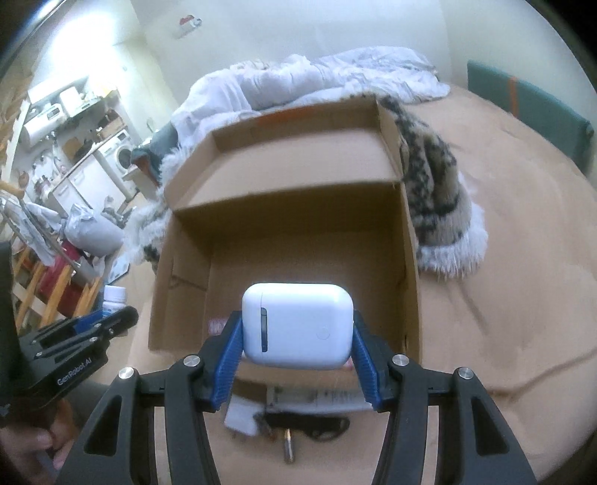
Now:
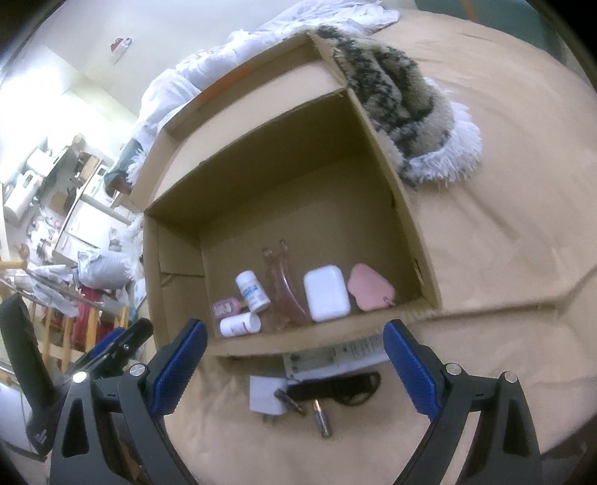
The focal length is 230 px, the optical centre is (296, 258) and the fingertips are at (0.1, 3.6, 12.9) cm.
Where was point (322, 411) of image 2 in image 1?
[291, 440]
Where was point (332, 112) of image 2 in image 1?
[379, 195]
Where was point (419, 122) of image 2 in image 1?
[441, 217]
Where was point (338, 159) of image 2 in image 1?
[364, 229]
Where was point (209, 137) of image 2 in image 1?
[256, 166]
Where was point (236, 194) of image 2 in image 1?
[263, 228]
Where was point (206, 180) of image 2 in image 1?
[245, 208]
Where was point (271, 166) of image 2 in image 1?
[306, 217]
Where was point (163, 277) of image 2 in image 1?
[172, 279]
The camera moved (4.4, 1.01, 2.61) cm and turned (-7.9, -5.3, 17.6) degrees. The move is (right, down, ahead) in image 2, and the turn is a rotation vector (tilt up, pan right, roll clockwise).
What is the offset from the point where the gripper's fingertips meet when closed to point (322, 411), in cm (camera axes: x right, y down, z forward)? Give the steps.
Match in image 1: (291, 440)
Lens distortion: too large to triangulate
Depth by eye ≈ 19.1 cm
Right of the camera ≈ 2.5 cm
Down from the camera ≈ 15.2 cm
Offset = (right, down, depth) - fingertips = (2.5, 15.2, 19.1) - (0.1, 3.6, 12.9) = (2.4, 11.6, 6.2) cm
Between the fingers? no
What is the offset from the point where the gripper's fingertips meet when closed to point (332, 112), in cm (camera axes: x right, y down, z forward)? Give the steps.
Match in image 1: (379, 195)
Lens distortion: large, but it mostly cancels out here
With the camera's turn undone = (379, 195) rotated by (7.9, 5.3, -17.6) degrees = (379, 128)
Disparity in x = 379 - 332 = 47 px
Pixels from centre = 379 - 296 = 83 px
Depth = (focal length × move right - pixels from centre × move ahead) / disparity = (230 × 4.4 - 83 × 2.61) / 47 = (1012 - 216.63) / 47 = 795.37 / 47 = 16.9 cm
Right of the camera ≈ 3.1 cm
Down from the camera ≈ -12.6 cm
Offset = (right, down, depth) - fingertips = (3.1, -12.6, 16.9) - (0.1, 3.6, 12.9) = (3.0, -16.2, 4.0) cm
Between the fingers? no
